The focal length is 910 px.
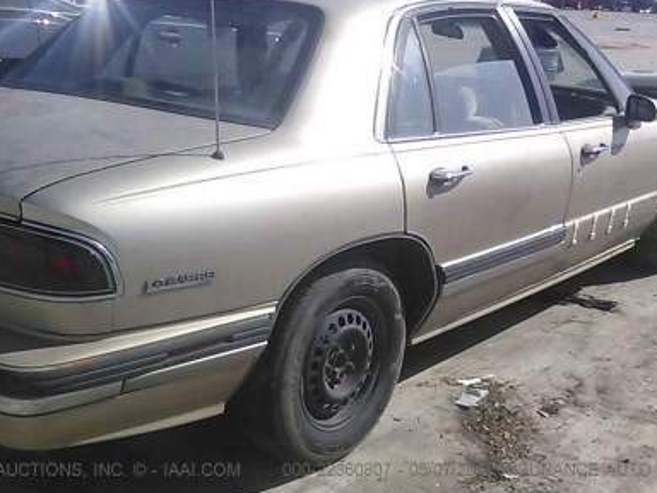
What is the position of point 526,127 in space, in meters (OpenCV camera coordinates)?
(0.86, -0.52, 4.05)

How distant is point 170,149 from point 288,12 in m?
0.95

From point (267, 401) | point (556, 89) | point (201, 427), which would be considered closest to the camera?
point (267, 401)

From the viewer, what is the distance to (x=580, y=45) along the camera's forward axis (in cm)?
471

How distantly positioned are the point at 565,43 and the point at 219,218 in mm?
2691

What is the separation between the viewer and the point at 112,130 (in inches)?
115

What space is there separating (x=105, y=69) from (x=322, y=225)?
4.24ft

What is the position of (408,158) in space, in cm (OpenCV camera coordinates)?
(29, -32, 331)

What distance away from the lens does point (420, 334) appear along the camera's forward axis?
3728 mm

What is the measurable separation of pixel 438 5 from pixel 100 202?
193 centimetres

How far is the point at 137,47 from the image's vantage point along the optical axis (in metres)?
3.66

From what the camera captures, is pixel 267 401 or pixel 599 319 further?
pixel 599 319

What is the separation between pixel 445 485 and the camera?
3273 millimetres

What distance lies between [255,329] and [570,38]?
2.66 m

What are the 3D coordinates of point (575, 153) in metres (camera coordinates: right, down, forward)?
(1.13, -0.43, 4.26)

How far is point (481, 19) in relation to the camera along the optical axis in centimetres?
405

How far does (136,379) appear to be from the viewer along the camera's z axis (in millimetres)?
2500

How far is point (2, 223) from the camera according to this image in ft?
8.03

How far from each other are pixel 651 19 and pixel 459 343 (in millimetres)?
45148

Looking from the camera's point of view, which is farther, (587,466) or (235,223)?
(587,466)

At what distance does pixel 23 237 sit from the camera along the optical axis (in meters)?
2.41

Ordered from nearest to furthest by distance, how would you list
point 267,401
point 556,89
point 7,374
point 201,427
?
point 7,374 → point 267,401 → point 201,427 → point 556,89

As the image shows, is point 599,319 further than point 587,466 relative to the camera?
Yes
